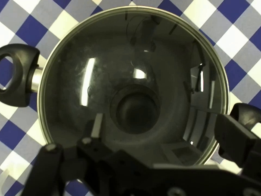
How far from the camera would you say pixel (216, 180) is?
About 9.1 cm
Answer this for the image: pixel (209, 101) closer to the camera than pixel (54, 188)? (Y/N)
N
Which of pixel (201, 28) and pixel (38, 183) is at the front, depth-wise?
Pixel (38, 183)
Given pixel (2, 155) and pixel (26, 69), return the one farther from the camera.
Pixel (2, 155)
how far is pixel (54, 188) from pixel (38, 183) in real life
About 0.7 cm
